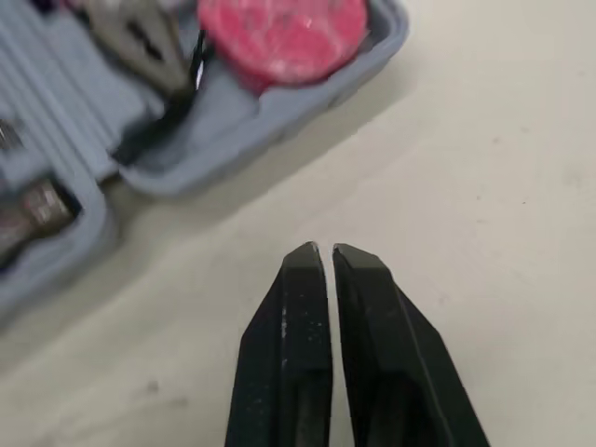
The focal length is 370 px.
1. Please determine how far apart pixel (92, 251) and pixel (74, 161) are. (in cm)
My estimate is 3.0 cm.
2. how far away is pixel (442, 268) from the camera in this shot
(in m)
I'd say 0.136 m.
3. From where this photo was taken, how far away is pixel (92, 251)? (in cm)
That's 11.9 cm.
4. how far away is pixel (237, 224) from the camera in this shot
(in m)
0.135 m or so.
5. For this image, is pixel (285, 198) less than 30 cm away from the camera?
Yes
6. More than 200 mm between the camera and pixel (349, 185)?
No
